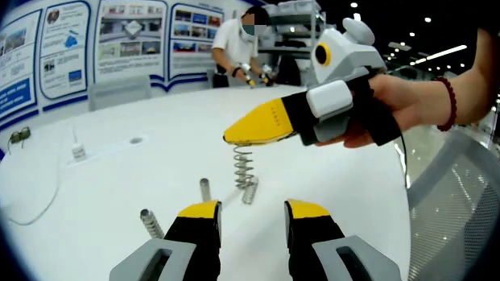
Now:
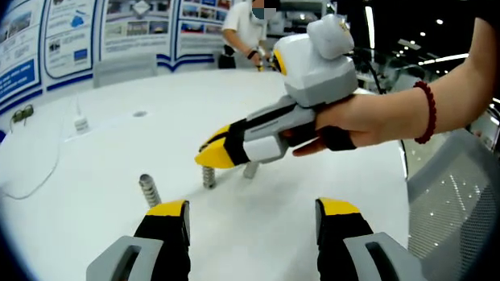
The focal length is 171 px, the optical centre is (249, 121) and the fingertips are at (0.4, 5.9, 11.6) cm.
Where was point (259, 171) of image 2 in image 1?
[256, 197]
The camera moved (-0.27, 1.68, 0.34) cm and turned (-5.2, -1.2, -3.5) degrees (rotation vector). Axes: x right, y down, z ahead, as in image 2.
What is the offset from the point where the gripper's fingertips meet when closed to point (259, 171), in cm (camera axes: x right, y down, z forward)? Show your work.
Match in image 1: (256, 197)
Lens distortion: small
With the camera's turn undone = (256, 197) rotated by (5.2, 1.2, 3.5) degrees = (255, 180)
Parallax in y = 180 − 171 = 9 px, too small to triangulate
Estimated depth ≈ 24.7 cm
Right of the camera ≈ 1.4 cm
Down from the camera ≈ 7.6 cm
From the fingertips = (right, down, depth) − fingertips = (1.4, 7.6, 24.7) − (0.4, 5.9, 11.6) = (1.0, 1.7, 13.1) cm
Between the fingers? no
